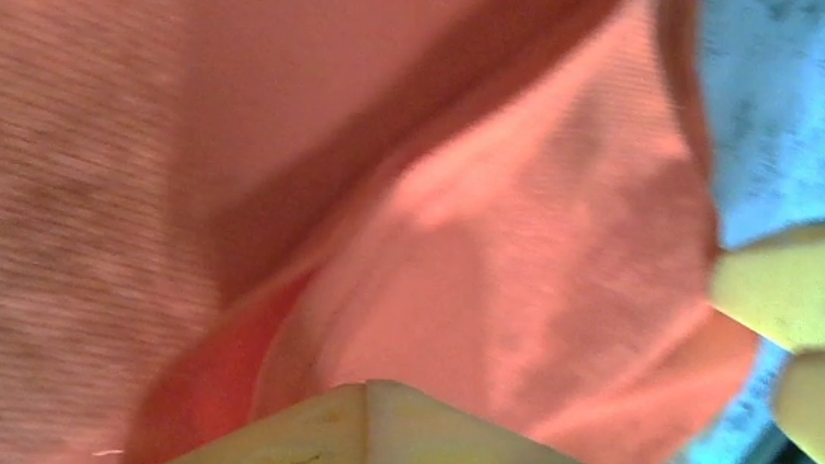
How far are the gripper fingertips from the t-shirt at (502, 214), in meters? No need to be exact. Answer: 0.06
